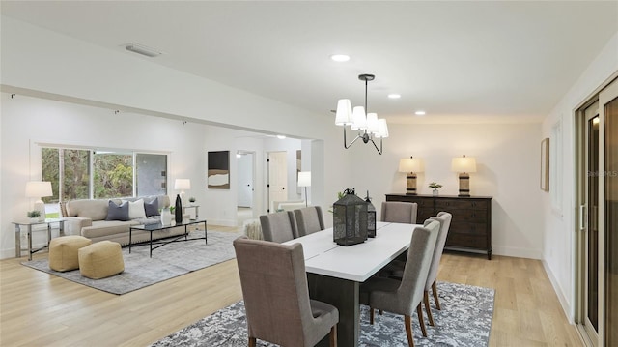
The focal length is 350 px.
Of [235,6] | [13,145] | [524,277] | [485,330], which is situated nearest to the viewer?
[235,6]

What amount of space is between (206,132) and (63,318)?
20.8 feet

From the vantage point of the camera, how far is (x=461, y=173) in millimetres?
6090

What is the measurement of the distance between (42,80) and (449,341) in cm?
355

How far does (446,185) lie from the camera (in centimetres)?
628

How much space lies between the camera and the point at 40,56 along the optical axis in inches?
92.7

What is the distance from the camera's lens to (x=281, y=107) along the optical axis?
4.79 meters

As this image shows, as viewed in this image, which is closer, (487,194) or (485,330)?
(485,330)

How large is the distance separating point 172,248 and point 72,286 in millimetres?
2000

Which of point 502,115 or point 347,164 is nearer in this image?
point 502,115

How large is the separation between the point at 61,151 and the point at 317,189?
4.77 meters

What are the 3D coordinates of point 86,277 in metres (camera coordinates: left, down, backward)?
(2.80, 1.31, -4.45)

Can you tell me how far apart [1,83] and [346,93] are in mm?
2996

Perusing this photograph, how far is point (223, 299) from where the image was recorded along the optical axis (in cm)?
379

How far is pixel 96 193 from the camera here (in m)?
7.13

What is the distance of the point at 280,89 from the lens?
3943mm

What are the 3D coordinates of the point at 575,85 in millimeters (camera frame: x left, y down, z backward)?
(-2501, -826, -3330)

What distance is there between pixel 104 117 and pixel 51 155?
1183mm

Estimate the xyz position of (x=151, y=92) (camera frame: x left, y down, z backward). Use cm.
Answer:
(136, -70, -304)

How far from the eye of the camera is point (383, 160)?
670 cm

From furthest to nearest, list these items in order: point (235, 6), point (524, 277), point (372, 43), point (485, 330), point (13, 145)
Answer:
point (13, 145) → point (524, 277) → point (485, 330) → point (372, 43) → point (235, 6)

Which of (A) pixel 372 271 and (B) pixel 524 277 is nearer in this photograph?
(A) pixel 372 271

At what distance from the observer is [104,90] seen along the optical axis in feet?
8.89
